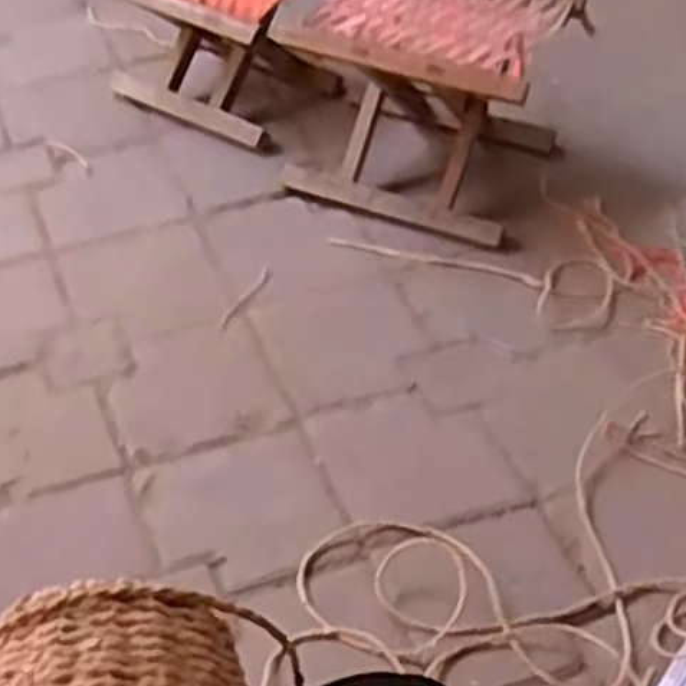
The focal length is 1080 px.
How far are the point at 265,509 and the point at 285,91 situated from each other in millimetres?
845

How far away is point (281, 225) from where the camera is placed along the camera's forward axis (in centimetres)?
153.8

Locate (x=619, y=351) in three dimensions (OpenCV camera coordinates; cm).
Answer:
(34.3, 1.4, 136.6)

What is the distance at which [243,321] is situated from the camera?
1.38 m

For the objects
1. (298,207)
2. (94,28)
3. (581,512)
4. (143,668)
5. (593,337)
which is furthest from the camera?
(94,28)

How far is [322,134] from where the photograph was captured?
65.59 inches

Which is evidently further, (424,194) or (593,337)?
(424,194)

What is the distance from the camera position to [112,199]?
1.58 metres

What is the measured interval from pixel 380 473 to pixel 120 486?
0.29 meters

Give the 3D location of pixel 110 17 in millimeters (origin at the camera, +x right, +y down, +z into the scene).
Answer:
(-388, -529, 1903)

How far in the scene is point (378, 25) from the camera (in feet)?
4.81

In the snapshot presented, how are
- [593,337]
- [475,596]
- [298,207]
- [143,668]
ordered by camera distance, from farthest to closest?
[298,207]
[593,337]
[475,596]
[143,668]

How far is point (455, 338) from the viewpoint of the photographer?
1380mm

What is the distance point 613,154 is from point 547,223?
0.711 feet

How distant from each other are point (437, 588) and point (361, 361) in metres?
0.36

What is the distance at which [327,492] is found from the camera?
1167 mm

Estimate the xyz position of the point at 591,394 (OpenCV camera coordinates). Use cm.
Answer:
(30.0, 6.5, 131.7)

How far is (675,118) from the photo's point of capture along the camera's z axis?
5.933 feet

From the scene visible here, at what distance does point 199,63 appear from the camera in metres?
1.76

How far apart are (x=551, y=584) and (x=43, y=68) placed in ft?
4.03

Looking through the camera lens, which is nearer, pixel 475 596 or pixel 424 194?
pixel 475 596

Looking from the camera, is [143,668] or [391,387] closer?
[143,668]

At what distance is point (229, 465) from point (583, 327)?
49.9 cm
